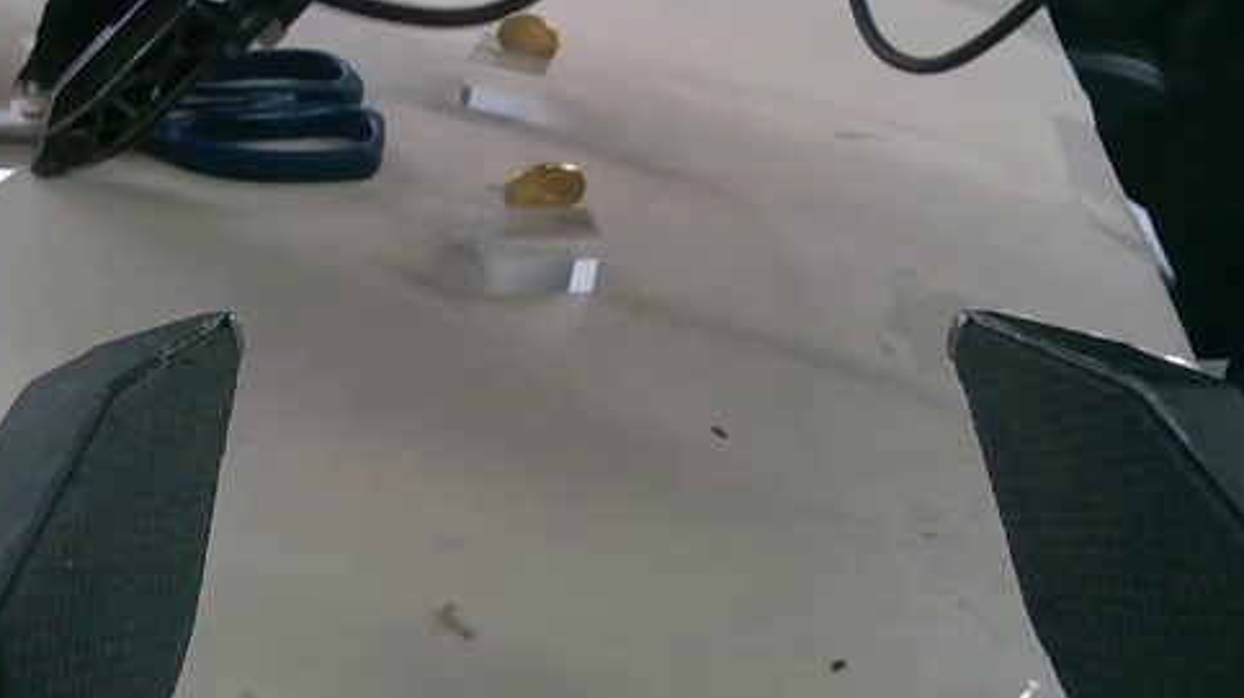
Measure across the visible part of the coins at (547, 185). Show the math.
Physical span ≈ 2.2 cm
Edges: (506, 185), (585, 185)
Span in the image = 585 - 506 = 79 px
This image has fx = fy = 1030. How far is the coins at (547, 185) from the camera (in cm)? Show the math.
Distance = focal length * physical span / span in the image = 1030 * 2.2 / 79 = 28.7 cm
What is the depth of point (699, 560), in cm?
20.6
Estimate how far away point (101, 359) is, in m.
0.084
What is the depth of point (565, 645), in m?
0.184
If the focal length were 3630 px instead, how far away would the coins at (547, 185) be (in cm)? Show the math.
Distance = focal length * physical span / span in the image = 3630 * 2.2 / 79 = 101.1 cm
